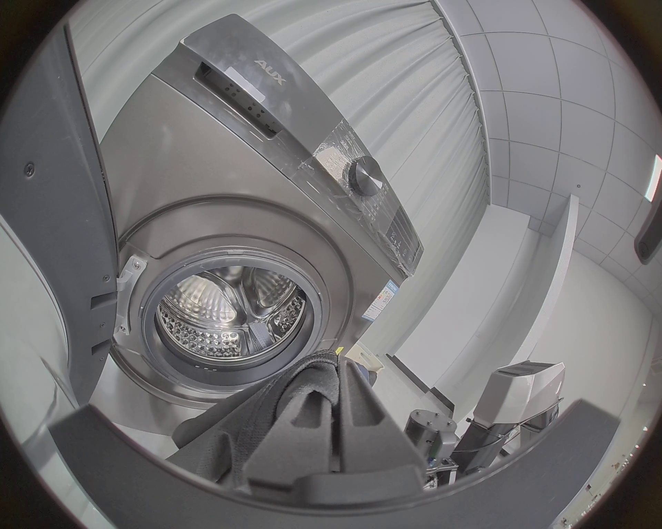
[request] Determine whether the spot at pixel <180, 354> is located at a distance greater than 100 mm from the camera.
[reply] yep
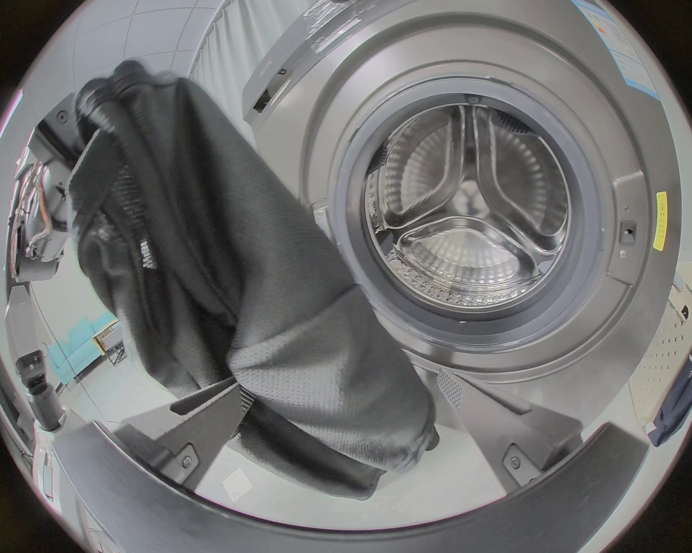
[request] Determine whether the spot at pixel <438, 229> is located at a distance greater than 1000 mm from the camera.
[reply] nope
